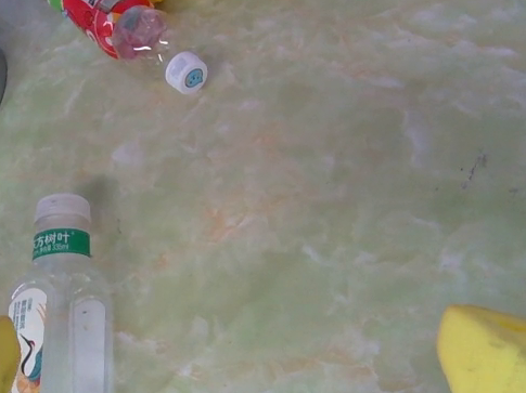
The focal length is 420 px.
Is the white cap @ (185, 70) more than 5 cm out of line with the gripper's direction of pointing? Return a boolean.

false

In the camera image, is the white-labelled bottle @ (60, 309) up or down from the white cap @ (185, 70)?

down

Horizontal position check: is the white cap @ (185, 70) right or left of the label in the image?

right

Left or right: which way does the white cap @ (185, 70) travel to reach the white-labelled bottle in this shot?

left

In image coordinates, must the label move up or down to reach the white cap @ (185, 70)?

up

